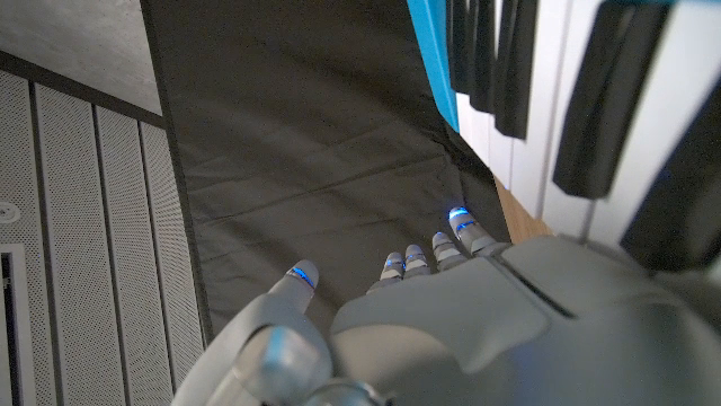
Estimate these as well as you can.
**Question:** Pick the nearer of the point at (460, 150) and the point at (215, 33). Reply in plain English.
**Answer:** Between the point at (460, 150) and the point at (215, 33), the one closer to the camera is the point at (460, 150).

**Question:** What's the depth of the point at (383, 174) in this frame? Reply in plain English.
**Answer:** From where the picture was taken, the point at (383, 174) is about 58.7 centimetres away.

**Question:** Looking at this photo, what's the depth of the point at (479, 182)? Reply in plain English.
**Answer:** The camera is separated from the point at (479, 182) by 53.8 centimetres.

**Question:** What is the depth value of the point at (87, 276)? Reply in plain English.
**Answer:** Looking through the camera, the point at (87, 276) is about 108.1 centimetres away.

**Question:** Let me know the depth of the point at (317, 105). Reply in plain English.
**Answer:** The distance between the lens and the point at (317, 105) is 62.7 centimetres.

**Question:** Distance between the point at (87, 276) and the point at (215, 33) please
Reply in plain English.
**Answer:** Measured in 3D, the distance from the point at (87, 276) to the point at (215, 33) is 112.2 centimetres.

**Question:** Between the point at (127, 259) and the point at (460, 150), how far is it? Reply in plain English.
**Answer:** The estimated distance from the point at (127, 259) to the point at (460, 150) is 158.2 centimetres.

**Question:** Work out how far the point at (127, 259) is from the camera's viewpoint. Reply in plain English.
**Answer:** The z-distance from the camera to the point at (127, 259) is 124.4 centimetres.

